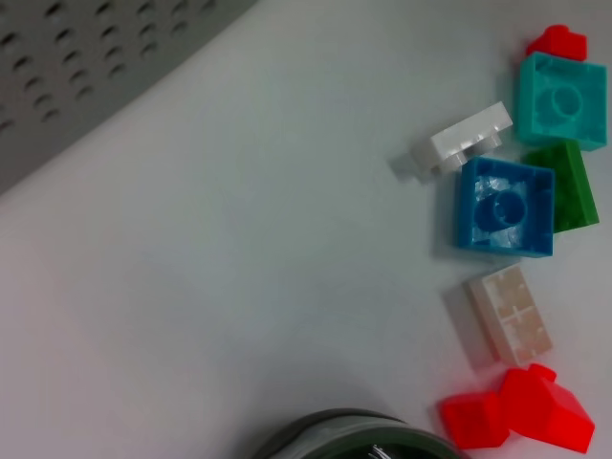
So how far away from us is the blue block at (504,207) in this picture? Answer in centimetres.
Approximately 20.7cm
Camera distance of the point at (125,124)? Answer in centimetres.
Approximately 18.6cm
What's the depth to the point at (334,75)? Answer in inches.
Approximately 8.1in
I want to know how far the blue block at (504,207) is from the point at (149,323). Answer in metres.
Approximately 0.127m
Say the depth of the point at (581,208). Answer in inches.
Approximately 8.1in
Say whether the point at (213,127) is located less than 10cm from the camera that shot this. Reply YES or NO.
NO
